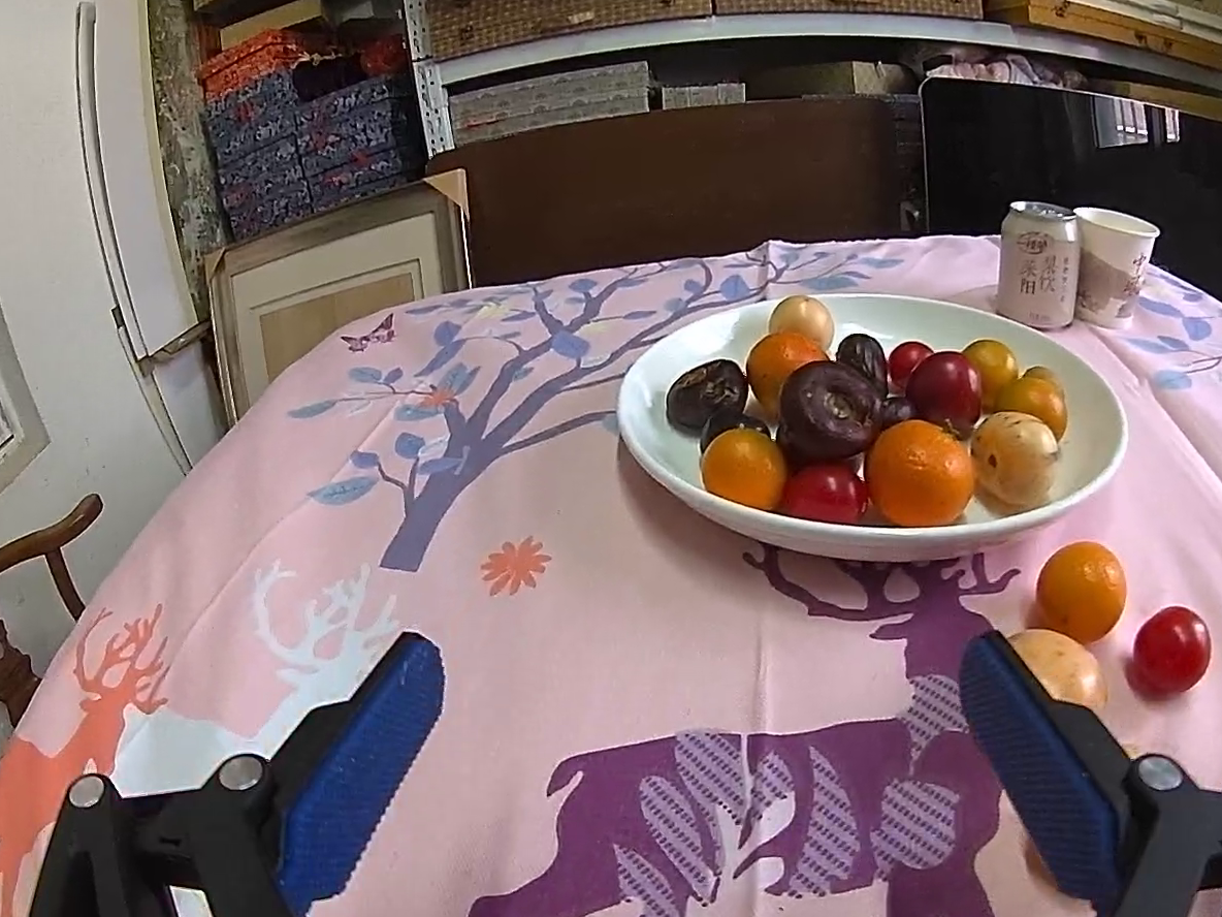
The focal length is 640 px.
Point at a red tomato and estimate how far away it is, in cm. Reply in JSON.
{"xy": [1170, 647], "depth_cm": 16.4}
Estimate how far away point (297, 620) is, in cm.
23.9
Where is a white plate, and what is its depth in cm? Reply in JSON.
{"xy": [1096, 438], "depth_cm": 26.3}
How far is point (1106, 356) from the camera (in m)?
0.382
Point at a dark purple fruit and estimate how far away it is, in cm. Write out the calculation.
Position in the image: (711, 386)
Edge pixels: (667, 415), (744, 375)
Span in pixels = sqrt((744 - 667)^2 + (415 - 375)^2) = 87 px
True span ≈ 4.4 cm
Distance from the camera = focal length * true span / span in pixels = 640 * 4.4 / 87 = 32.4 cm
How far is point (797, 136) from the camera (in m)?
1.060
